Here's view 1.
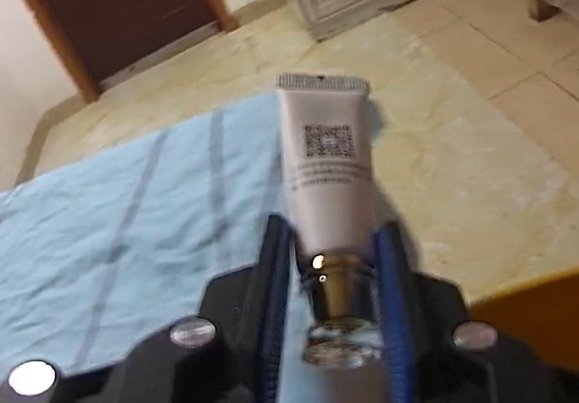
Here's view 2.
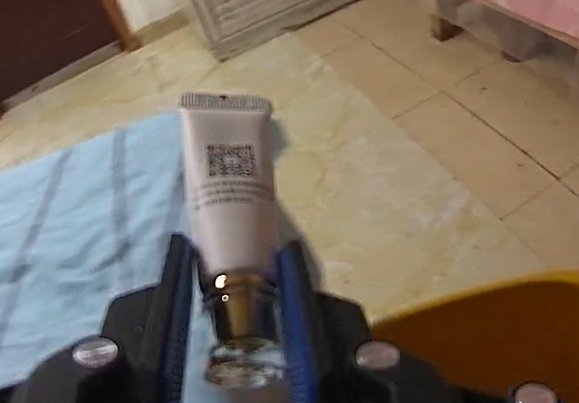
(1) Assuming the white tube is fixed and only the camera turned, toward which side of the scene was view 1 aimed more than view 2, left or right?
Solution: left
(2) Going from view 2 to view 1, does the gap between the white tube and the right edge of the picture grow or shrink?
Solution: shrink
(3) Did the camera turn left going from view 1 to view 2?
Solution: no
